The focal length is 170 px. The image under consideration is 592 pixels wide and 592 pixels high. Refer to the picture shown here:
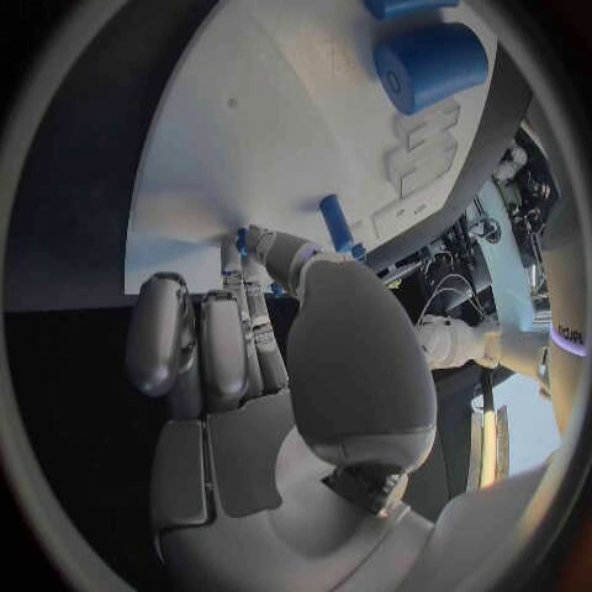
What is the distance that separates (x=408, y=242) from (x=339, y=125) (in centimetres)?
45.7

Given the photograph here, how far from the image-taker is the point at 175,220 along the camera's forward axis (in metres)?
0.096

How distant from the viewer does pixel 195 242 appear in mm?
124

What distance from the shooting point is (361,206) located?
0.174m

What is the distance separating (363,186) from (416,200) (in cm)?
11.4

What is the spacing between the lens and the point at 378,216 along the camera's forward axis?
0.200m

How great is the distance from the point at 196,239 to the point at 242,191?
0.053 metres

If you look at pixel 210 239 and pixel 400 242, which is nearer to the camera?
pixel 210 239

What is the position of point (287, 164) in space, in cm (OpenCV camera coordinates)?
(-0.3, -7.1, 9.8)

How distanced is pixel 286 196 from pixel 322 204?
0.031 m

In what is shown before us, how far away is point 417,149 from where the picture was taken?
0.094 metres

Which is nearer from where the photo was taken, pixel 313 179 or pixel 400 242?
pixel 313 179

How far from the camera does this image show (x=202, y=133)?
0.060 metres

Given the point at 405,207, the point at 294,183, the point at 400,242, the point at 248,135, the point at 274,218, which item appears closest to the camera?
the point at 248,135

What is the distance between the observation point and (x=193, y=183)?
81 mm

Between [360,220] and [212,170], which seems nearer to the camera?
[212,170]

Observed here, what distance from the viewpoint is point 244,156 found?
8.1 centimetres

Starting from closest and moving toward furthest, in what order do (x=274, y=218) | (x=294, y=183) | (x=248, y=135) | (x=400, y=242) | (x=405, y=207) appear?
1. (x=248, y=135)
2. (x=294, y=183)
3. (x=274, y=218)
4. (x=405, y=207)
5. (x=400, y=242)

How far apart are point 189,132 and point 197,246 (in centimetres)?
8.6

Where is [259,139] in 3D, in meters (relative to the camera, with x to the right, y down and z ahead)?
(-0.018, -0.070, 0.076)

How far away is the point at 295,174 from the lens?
10.8 cm

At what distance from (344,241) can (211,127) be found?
10.6 centimetres

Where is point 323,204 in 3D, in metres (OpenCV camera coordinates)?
(0.027, -0.062, 0.131)
